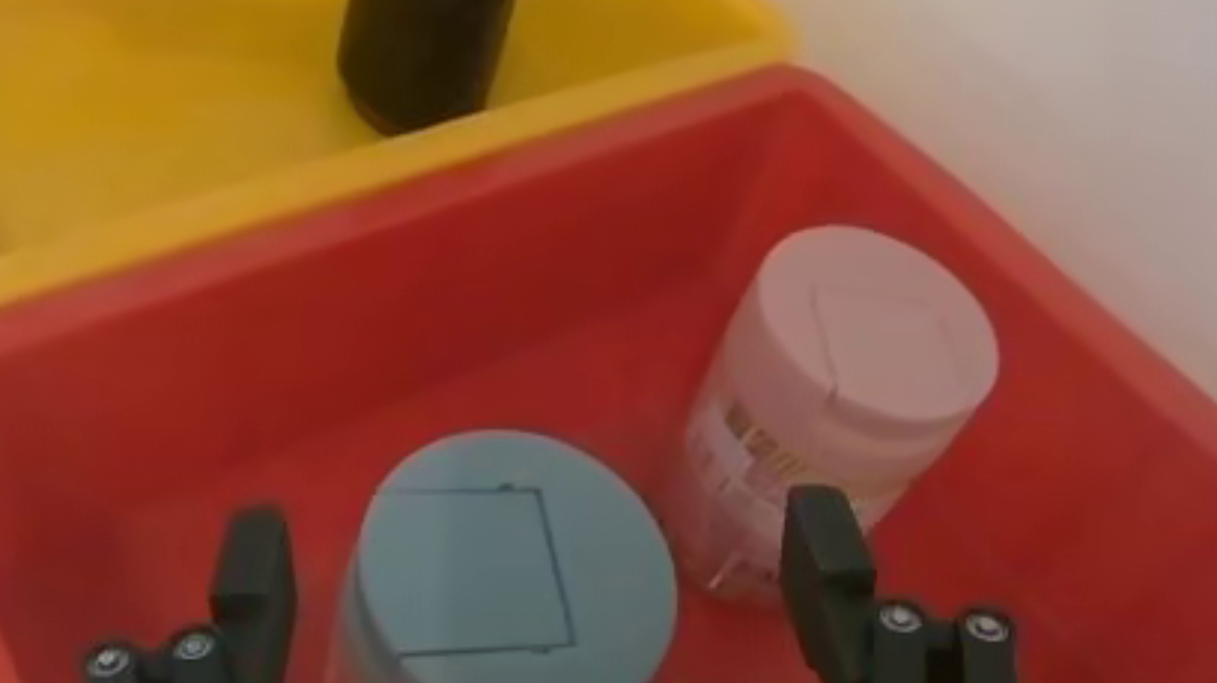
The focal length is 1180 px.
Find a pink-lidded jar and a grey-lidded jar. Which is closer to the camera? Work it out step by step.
Pink-lidded jar: pixel (848, 362), depth ≈ 21.8 cm
Grey-lidded jar: pixel (508, 586), depth ≈ 17.2 cm
Depths: 17.2 < 21.8
Answer: grey-lidded jar
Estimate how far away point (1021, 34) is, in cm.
32.3
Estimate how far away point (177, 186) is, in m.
0.325
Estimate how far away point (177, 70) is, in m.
0.356
